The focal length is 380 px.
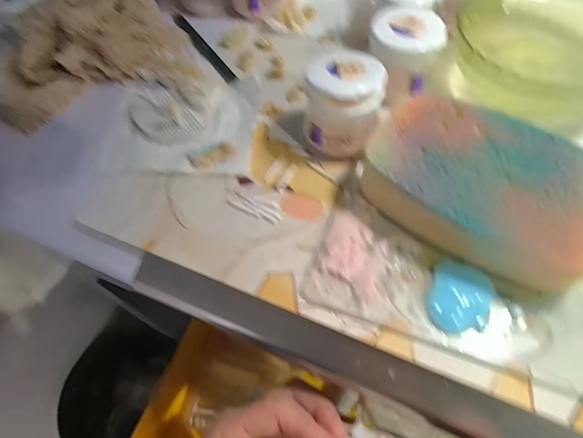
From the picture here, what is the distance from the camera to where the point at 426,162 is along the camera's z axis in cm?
21.4

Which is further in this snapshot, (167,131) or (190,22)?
(190,22)

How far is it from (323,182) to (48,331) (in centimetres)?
72.5

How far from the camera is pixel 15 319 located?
0.669m

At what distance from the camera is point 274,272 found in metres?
0.227

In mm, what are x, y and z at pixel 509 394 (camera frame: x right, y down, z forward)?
(107, 86, 184)

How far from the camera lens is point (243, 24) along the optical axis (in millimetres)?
361

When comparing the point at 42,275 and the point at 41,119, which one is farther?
the point at 42,275

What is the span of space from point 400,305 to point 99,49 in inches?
12.05

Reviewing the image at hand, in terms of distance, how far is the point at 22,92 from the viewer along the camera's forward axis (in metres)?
0.317

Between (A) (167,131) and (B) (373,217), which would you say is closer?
(B) (373,217)

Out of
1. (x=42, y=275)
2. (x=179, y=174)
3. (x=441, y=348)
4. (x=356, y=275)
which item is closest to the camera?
(x=441, y=348)

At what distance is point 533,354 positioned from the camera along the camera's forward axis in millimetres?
190

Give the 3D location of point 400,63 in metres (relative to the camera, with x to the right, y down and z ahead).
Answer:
(0.078, -0.111, 0.268)

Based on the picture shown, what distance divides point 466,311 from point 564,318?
0.169 feet

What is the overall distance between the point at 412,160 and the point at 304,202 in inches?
2.93

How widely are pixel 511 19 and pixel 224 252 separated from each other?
0.923 feet

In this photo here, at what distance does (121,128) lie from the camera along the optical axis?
29.9 cm

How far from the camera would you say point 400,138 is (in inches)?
8.81

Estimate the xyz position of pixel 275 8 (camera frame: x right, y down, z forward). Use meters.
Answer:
(-0.014, -0.197, 0.356)

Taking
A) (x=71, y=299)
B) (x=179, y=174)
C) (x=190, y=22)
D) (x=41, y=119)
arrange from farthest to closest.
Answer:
1. (x=71, y=299)
2. (x=190, y=22)
3. (x=41, y=119)
4. (x=179, y=174)

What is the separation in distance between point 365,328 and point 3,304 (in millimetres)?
670

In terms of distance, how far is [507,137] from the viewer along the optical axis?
220 mm
